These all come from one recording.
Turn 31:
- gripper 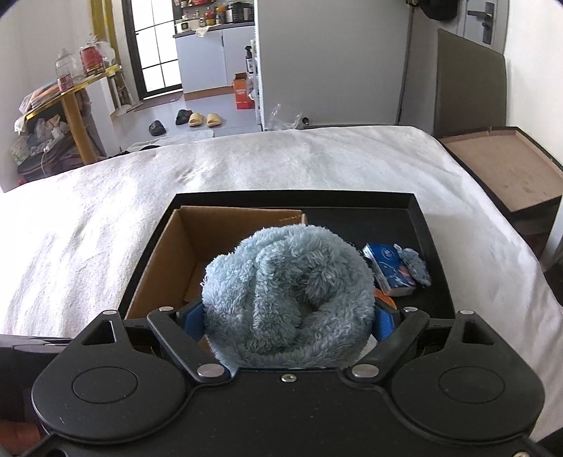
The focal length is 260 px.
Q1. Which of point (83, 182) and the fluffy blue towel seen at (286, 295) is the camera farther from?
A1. Point (83, 182).

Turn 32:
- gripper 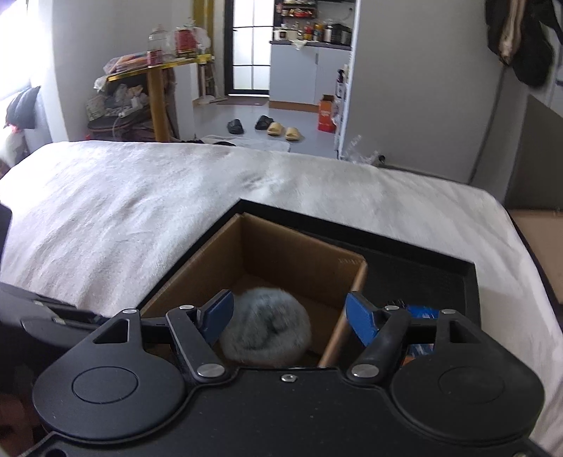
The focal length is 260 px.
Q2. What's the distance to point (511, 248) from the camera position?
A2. 387 mm.

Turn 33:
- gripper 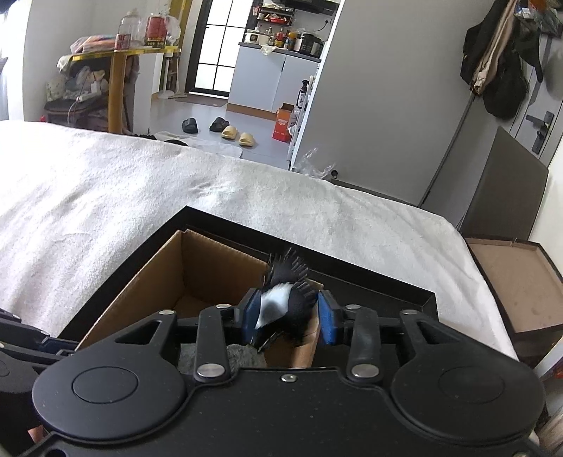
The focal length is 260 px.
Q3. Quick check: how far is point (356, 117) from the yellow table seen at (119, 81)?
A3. 1174 mm.

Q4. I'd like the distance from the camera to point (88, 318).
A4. 199 mm.

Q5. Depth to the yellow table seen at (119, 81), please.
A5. 766 mm.

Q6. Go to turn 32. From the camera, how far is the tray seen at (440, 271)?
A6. 346 mm.

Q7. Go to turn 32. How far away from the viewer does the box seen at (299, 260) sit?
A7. 278 mm.

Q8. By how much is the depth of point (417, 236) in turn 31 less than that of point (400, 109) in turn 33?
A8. 868 mm.

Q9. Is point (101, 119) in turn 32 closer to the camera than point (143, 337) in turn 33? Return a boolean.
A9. False

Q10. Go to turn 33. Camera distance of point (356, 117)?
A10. 1286 mm.

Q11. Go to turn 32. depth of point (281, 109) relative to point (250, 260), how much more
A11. 2043 mm.

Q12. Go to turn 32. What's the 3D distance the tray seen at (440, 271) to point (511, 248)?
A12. 226 mm.

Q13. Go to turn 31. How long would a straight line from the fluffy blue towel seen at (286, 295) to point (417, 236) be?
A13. 320 mm.

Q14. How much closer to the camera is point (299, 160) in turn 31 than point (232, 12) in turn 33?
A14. 1487 mm.

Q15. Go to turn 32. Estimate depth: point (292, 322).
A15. 220 mm.

